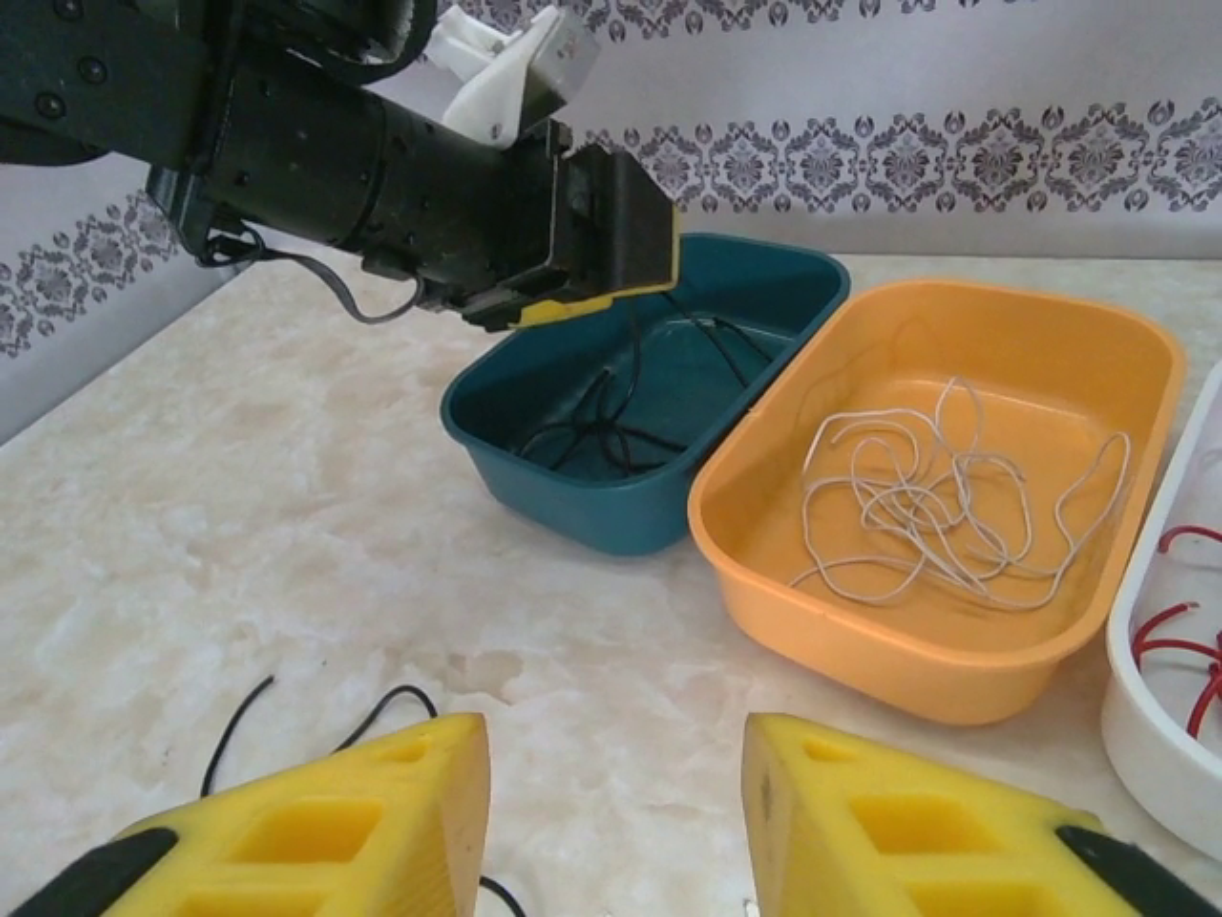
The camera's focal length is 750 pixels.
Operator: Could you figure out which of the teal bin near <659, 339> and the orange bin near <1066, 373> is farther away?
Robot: teal bin
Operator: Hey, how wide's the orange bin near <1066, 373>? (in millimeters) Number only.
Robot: 162
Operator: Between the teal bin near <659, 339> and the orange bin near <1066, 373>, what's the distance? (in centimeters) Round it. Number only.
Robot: 26
